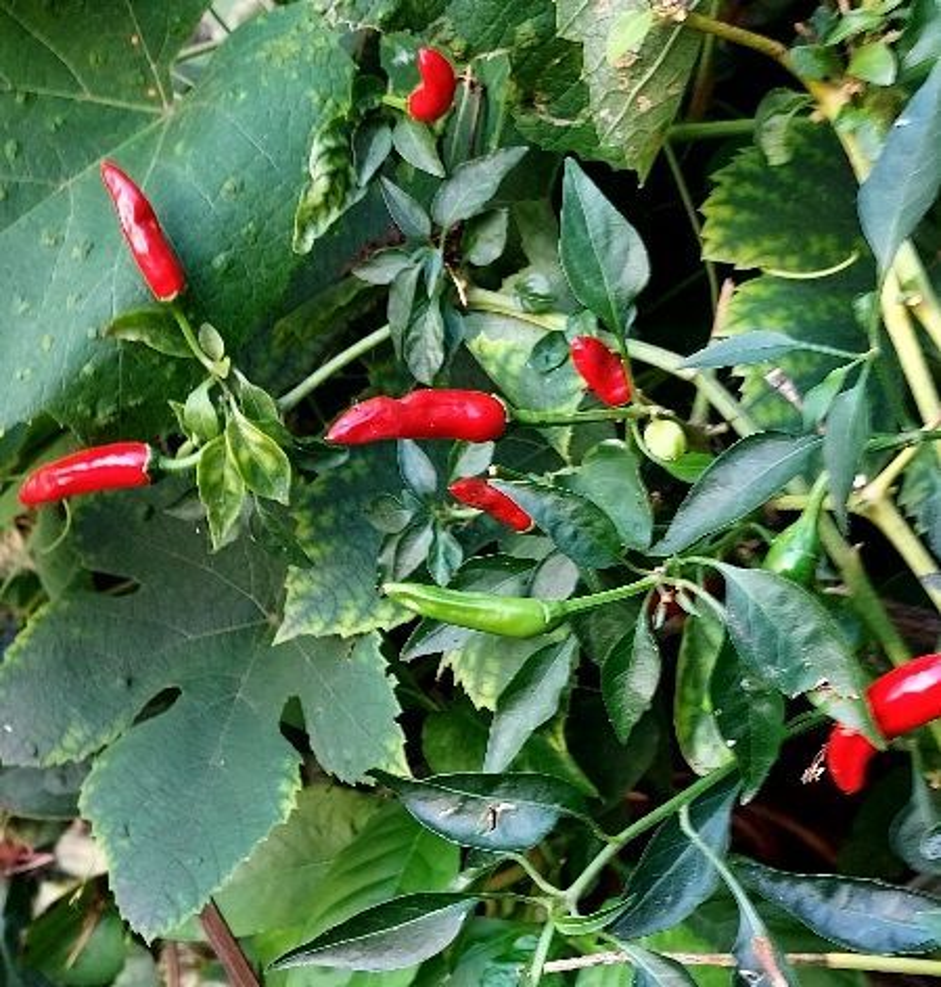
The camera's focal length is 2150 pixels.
- depth at the green chili pepper at pixel (479,609): 0.540 m
- lens-to-curved red pepper at pixel (423,419) distance: 0.610 m
- the broad green leaf at pixel (488,806) range from camera: 0.586 m
- depth at the plant stem at pixel (668,812): 0.583 m
